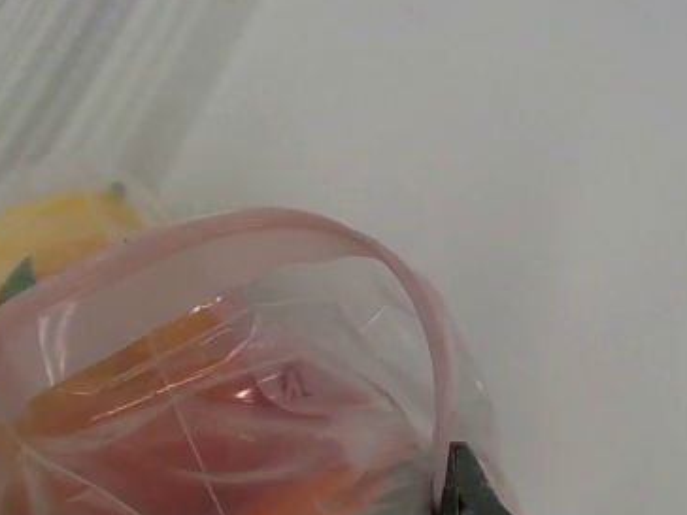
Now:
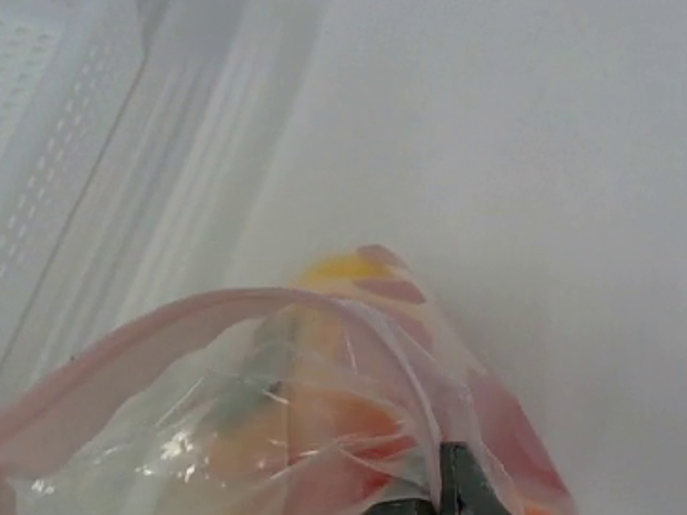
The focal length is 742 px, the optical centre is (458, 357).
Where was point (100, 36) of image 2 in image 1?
out of view
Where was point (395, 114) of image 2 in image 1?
[396, 5]
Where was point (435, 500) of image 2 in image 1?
on the gripper
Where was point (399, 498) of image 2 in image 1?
on the gripper
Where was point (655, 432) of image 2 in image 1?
[641, 396]
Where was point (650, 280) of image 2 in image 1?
[648, 237]
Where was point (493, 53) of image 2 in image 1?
out of view
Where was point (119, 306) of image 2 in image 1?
[36, 176]
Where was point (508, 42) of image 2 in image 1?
out of view
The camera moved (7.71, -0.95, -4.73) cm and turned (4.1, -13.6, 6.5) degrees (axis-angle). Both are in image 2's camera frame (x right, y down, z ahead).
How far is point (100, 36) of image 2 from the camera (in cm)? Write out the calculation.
In image 1: out of view, so can't triangulate
Depth by eye ≈ 35.1 cm
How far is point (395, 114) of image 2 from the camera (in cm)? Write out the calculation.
In image 1: (396, 5)
Lens distortion: small
Without the rotation = (396, 5) rotated by (-4.1, 13.6, -6.5) degrees = (536, 66)
Shift in x = 536 - 395 = 141 px
Pixels from centre = 536 - 458 = 78 px
Depth = (focal length · move right - pixels from centre · move ahead) / shift = (742 · 7.71 - 78 · (-4.73)) / 141 = (5720.82 - (-368.94)) / 141 = 6089.76 / 141 = 43.2 cm
